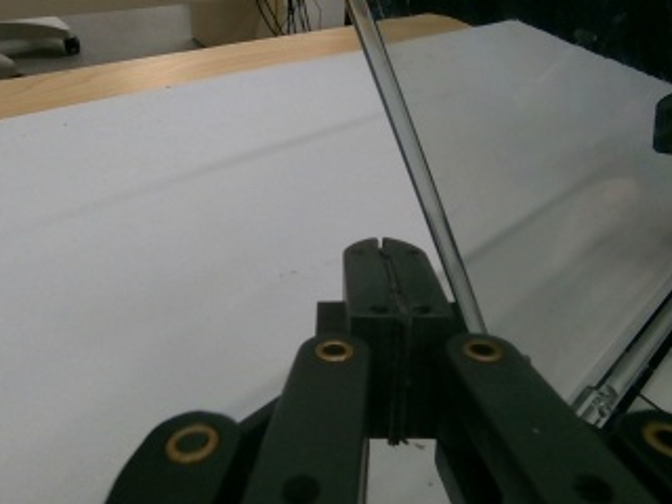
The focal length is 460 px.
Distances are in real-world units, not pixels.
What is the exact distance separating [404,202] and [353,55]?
7.55 inches

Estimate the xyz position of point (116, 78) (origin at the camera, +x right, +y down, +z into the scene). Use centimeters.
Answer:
(-16.0, -12.6, 32.9)

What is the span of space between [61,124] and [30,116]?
0.75 inches

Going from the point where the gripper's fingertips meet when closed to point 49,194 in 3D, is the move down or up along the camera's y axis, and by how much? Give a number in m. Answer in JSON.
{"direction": "up", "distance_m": 0.034}

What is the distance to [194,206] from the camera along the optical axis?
210mm

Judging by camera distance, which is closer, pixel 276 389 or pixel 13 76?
pixel 276 389

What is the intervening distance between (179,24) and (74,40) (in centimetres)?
47.0

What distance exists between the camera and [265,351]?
0.159m

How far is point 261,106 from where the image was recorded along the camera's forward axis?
287mm

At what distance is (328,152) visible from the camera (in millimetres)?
258

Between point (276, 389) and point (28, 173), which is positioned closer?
point (276, 389)

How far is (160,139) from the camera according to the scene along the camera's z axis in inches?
9.68

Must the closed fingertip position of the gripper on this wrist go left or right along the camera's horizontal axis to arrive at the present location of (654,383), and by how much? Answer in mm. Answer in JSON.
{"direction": "right", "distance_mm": 110}

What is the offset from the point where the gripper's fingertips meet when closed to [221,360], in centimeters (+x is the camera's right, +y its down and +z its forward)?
(-4.8, 2.9, 4.1)

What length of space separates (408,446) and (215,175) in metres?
0.158

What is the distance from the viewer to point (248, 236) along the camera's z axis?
0.659 feet

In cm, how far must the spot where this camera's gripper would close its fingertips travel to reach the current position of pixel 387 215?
11.4

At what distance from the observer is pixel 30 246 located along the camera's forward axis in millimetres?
180

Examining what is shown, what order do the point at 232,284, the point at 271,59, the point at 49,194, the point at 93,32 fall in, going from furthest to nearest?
the point at 93,32, the point at 271,59, the point at 49,194, the point at 232,284

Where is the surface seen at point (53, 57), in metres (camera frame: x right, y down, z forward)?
(-0.962, -0.661, 1.535)

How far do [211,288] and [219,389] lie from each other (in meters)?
0.044

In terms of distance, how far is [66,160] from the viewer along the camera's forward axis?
0.222m

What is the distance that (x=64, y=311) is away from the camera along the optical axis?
0.161 m

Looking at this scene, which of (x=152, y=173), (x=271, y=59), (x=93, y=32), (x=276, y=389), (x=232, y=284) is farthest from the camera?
(x=93, y=32)

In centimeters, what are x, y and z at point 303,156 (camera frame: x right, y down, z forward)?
(-1.8, -5.3, 25.1)

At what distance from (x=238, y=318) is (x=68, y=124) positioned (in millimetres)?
163

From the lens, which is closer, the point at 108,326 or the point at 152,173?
the point at 108,326
